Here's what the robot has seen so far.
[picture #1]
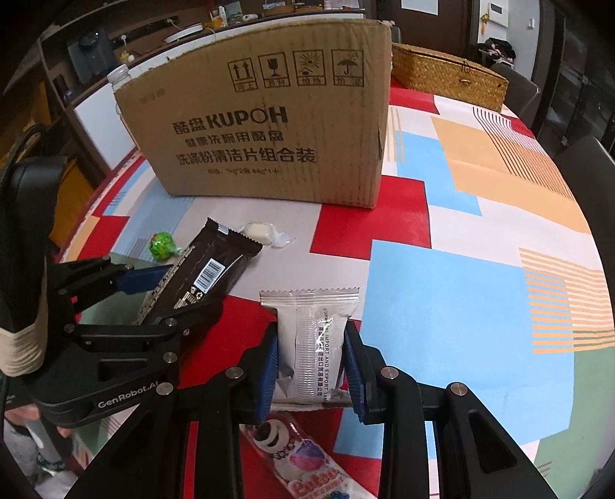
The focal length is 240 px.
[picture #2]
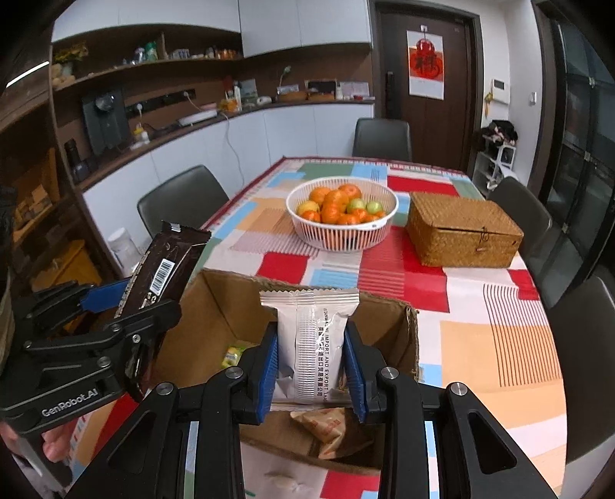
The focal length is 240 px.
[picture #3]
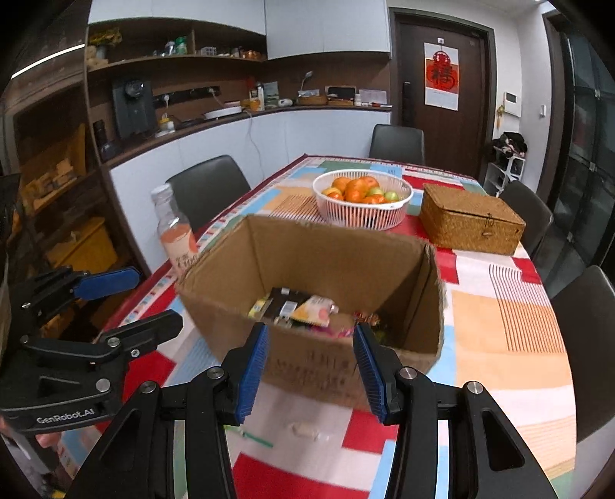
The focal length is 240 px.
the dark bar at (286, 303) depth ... 12.8 in
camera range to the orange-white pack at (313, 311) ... 12.1 in
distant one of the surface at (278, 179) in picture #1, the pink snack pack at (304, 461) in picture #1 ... the surface at (278, 179) in picture #1
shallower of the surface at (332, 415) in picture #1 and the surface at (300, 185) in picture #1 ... the surface at (332, 415) in picture #1
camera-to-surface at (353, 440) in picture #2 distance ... 7.9 in
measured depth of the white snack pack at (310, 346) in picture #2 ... 3.9 in
